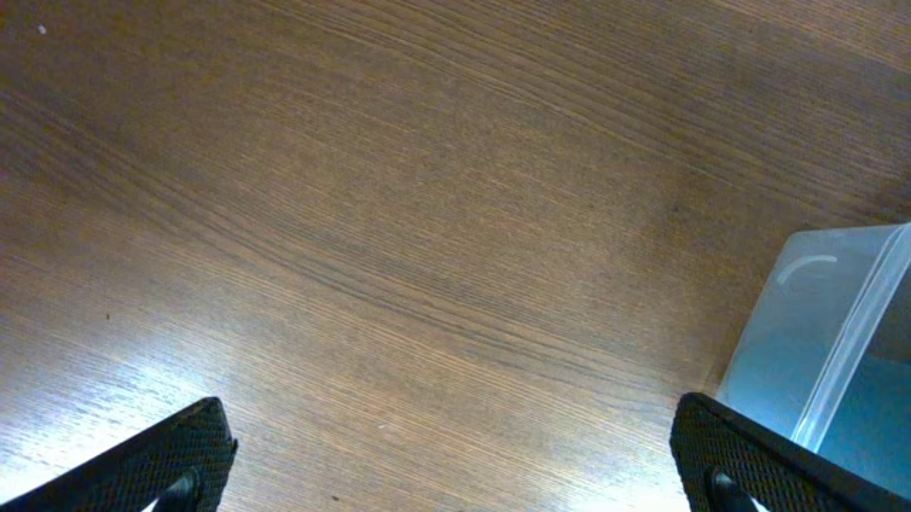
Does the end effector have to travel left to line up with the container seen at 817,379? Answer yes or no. No.
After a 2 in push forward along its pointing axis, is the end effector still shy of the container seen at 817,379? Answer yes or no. Yes.
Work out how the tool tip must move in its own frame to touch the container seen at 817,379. Right 6.5 in / down 2.7 in / forward 3.6 in.
